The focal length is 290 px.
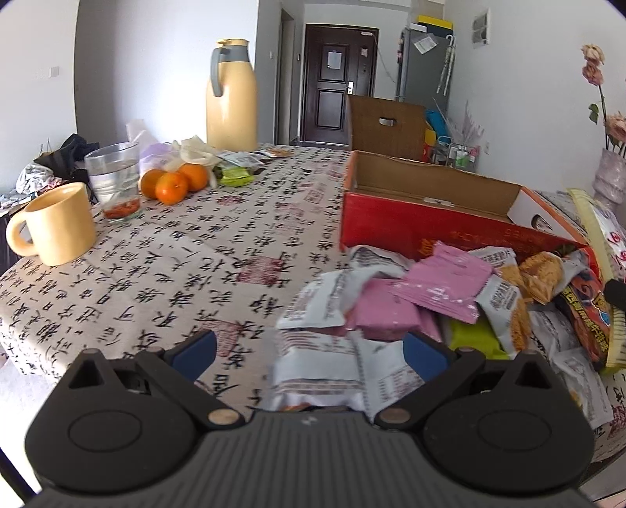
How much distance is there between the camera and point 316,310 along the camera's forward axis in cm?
20.1

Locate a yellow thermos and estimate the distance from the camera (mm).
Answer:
(230, 93), 603 mm

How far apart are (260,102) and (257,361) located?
3082mm

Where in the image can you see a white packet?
(333, 374)

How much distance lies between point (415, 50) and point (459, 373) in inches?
132.09

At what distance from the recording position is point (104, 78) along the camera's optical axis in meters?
2.36

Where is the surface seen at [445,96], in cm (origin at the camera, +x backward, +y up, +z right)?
(-254.0, 176.4, 144.3)

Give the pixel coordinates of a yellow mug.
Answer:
[59,222]

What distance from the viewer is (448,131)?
2341 mm

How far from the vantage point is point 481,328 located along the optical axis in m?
0.19

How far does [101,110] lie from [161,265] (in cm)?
384.5

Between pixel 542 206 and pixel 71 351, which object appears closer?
pixel 71 351

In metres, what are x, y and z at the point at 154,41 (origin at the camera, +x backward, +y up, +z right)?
(-2.142, 2.358, -1.676)

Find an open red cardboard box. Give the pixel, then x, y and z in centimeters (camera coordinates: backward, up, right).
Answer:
(410, 219), at (-28.1, 4.2, 10.0)

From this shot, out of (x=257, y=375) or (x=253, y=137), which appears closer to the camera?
(x=257, y=375)

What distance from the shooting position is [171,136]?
2742 mm

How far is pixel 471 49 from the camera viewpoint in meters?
1.79

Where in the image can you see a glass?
[114,180]

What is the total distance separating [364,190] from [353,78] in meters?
4.55

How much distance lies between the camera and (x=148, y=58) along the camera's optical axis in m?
2.25

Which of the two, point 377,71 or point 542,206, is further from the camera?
point 377,71

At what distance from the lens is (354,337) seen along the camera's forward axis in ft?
0.62
